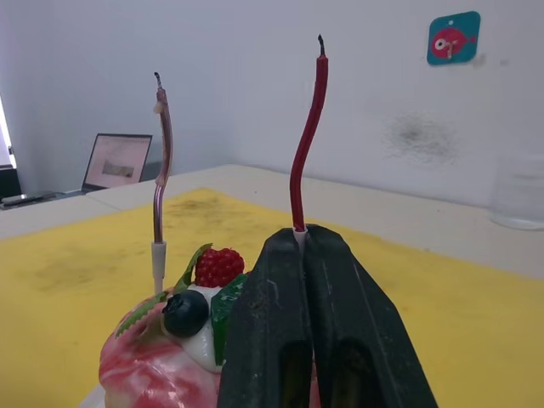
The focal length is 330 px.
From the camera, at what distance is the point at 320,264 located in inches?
2.96

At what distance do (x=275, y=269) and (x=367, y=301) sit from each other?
0.020 metres

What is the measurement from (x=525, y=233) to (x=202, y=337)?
0.463 m

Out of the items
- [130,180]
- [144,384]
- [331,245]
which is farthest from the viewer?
[130,180]

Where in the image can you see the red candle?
(307, 128)

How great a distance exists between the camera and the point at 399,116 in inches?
23.60

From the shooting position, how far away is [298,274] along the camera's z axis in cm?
7.1

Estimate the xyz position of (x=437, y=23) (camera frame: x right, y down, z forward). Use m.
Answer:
(0.265, -0.287, 0.525)

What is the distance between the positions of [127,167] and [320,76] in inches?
43.80

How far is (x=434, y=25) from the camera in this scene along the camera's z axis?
1.728ft

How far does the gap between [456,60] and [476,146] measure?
140 millimetres

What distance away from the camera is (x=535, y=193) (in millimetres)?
438

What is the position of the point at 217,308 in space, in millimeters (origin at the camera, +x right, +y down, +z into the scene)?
(-17, 33, 104)

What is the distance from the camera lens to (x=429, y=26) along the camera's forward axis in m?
0.534

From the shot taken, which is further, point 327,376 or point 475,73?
point 475,73

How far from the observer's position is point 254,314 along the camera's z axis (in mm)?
63

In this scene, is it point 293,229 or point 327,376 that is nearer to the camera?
point 327,376

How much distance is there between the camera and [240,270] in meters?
0.134
